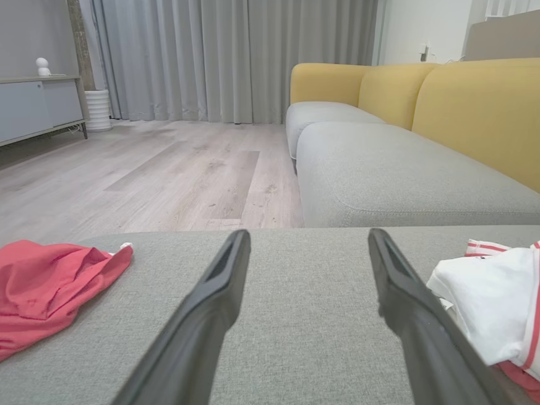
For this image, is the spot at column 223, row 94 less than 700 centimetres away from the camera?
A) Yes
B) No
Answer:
A) Yes
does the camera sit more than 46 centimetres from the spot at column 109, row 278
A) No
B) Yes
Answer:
A) No
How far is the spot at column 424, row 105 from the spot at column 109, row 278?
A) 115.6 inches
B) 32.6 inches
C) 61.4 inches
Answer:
C) 61.4 inches
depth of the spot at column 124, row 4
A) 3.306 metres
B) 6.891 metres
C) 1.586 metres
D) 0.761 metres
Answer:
A) 3.306 metres
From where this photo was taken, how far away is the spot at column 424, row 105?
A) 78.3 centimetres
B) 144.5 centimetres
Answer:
B) 144.5 centimetres
